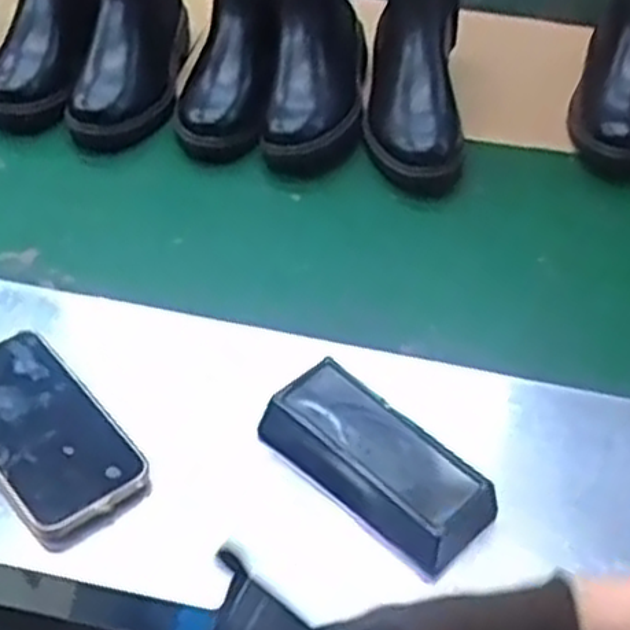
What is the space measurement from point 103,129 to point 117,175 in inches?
1.67

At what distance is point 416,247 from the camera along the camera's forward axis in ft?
2.835

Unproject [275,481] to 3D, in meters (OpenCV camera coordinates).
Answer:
(-0.030, 0.126, 0.706)

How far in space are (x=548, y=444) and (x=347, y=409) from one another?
14.5 centimetres

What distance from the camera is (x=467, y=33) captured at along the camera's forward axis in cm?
108.9

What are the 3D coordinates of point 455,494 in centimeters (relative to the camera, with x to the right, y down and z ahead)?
(8.6, 11.0, 56.0)

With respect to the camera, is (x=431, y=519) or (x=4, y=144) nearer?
(x=431, y=519)

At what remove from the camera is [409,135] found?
0.850 metres

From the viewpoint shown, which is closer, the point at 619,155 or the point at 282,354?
the point at 282,354

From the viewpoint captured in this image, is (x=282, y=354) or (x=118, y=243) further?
(x=118, y=243)

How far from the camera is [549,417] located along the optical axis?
637 mm

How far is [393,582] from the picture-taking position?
0.673 m

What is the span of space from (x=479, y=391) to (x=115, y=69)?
49.2 centimetres

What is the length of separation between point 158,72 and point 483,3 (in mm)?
390

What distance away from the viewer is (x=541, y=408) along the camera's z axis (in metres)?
0.641

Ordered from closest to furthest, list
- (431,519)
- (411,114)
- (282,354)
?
1. (431,519)
2. (282,354)
3. (411,114)

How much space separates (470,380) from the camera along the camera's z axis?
666 millimetres

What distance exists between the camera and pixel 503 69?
3.660ft

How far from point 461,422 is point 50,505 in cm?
27.3

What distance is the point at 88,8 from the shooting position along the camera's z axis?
925mm

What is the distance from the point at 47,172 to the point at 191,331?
0.865 ft

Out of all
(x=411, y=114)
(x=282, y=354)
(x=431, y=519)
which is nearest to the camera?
(x=431, y=519)

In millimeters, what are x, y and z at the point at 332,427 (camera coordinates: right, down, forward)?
(12, 72, 591)
